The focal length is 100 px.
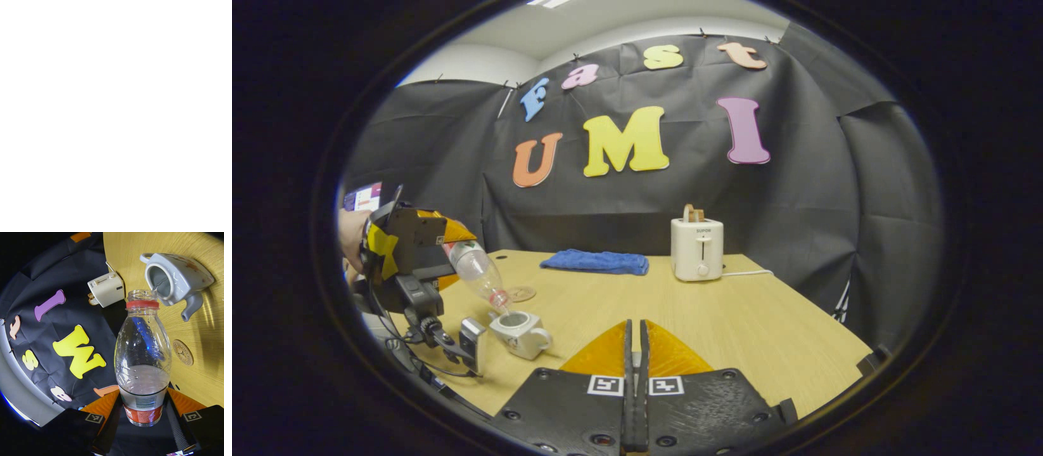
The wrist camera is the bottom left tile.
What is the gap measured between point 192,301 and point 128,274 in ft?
1.144

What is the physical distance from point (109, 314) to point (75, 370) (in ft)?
1.664

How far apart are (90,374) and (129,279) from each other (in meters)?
0.697

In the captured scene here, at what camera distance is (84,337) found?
696mm

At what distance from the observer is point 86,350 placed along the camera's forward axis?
2.289 ft

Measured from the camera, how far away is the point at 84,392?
750mm

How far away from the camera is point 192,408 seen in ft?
0.173

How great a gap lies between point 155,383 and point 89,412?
0.073 meters

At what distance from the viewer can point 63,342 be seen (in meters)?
0.725

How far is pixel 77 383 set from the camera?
746mm

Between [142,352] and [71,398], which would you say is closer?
[142,352]

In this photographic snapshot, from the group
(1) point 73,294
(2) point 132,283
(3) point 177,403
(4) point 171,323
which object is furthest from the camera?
(1) point 73,294

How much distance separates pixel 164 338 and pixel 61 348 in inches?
31.02

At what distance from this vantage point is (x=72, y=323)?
70.1 cm

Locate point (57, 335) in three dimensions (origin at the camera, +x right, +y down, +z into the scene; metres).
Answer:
(-0.443, -0.073, 0.724)

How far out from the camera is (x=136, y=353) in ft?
0.267

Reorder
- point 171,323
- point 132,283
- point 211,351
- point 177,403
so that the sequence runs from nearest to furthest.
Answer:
point 177,403 < point 211,351 < point 171,323 < point 132,283

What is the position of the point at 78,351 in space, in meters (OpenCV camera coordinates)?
(-0.244, 0.057, 0.708)

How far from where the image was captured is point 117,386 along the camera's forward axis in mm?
687

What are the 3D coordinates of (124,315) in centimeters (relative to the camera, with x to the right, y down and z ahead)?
(7.2, -21.1, 64.0)

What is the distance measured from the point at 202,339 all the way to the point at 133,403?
0.578 feet

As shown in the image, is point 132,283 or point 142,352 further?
point 132,283

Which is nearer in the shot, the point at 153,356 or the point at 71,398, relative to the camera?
the point at 153,356
